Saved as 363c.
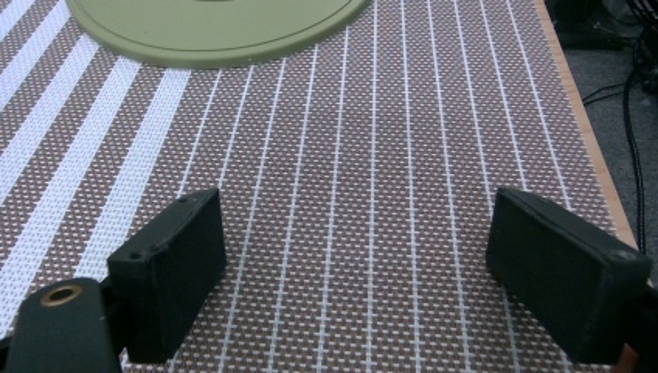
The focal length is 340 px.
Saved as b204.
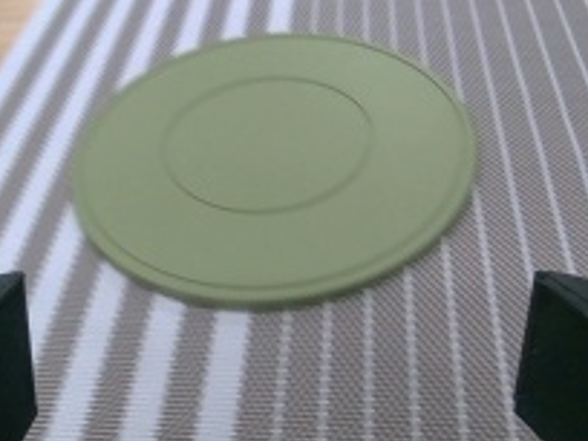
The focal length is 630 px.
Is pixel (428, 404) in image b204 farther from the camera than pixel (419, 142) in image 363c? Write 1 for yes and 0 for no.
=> 1
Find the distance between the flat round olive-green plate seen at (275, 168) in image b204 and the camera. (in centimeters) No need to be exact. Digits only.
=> 25
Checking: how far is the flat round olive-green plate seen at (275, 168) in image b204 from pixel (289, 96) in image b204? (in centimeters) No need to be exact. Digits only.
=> 5
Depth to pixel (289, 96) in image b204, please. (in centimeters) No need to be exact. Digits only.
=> 28
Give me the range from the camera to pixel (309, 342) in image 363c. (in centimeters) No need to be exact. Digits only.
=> 9
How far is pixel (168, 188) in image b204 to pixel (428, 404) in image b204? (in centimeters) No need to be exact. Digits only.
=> 12
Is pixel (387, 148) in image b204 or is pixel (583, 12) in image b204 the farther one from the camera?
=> pixel (583, 12) in image b204
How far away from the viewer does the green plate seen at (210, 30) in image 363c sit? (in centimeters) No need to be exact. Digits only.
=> 15
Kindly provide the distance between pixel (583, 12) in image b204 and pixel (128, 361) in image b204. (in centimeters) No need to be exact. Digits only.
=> 26
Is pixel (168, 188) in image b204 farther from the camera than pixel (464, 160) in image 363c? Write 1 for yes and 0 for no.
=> 1
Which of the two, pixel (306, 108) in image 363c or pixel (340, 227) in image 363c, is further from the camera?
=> pixel (306, 108) in image 363c
